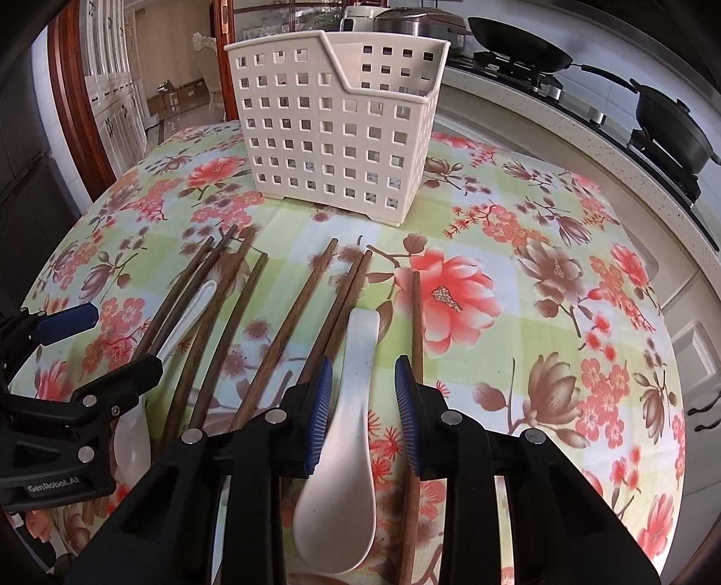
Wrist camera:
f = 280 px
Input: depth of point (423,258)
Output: Depth: 19.1 cm.
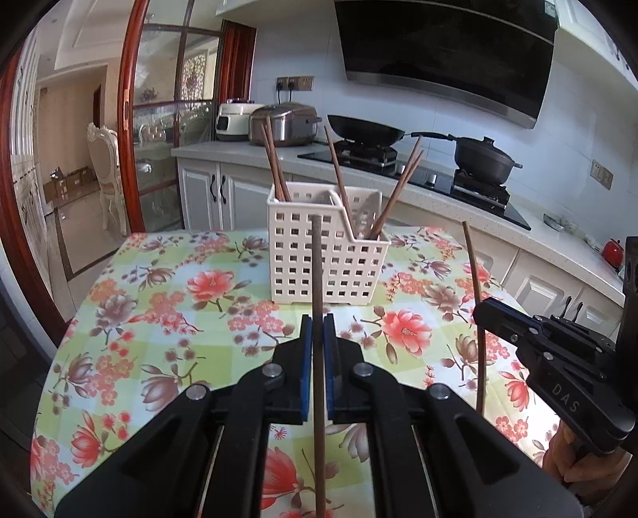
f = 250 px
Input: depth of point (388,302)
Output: Depth: 34.8 cm.
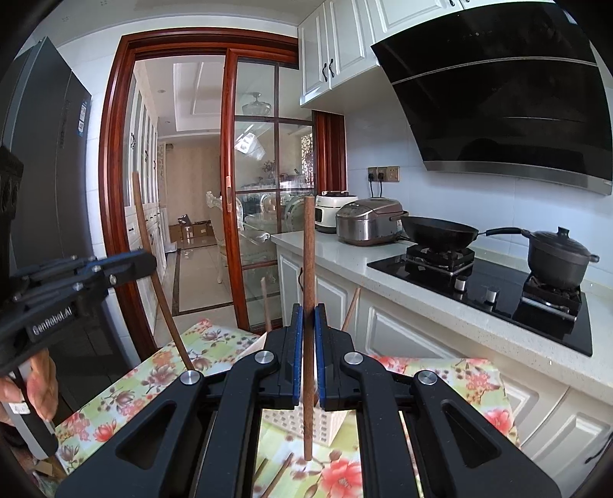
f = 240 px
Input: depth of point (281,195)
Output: Depth: 150.0 cm.
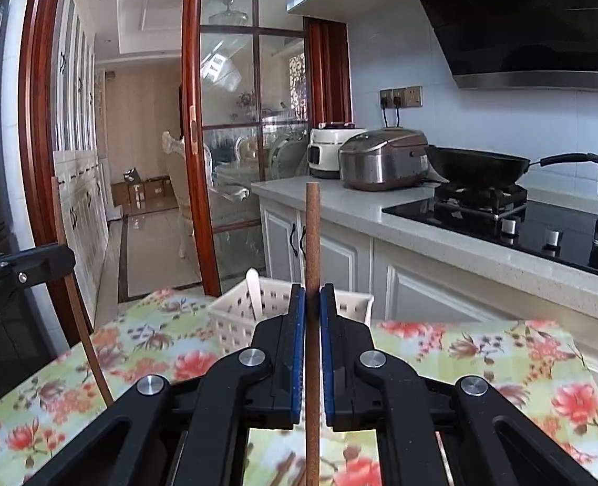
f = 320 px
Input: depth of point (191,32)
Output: Depth: 115.5 cm.
